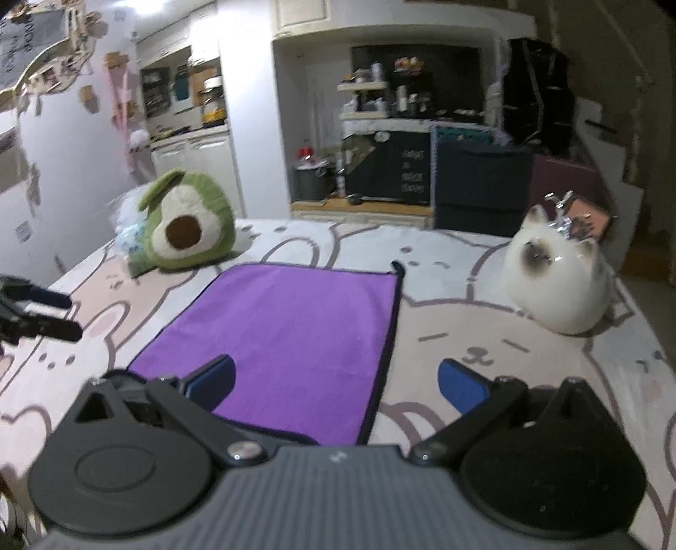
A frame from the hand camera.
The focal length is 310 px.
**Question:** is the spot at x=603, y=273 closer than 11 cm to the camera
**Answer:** Nope.

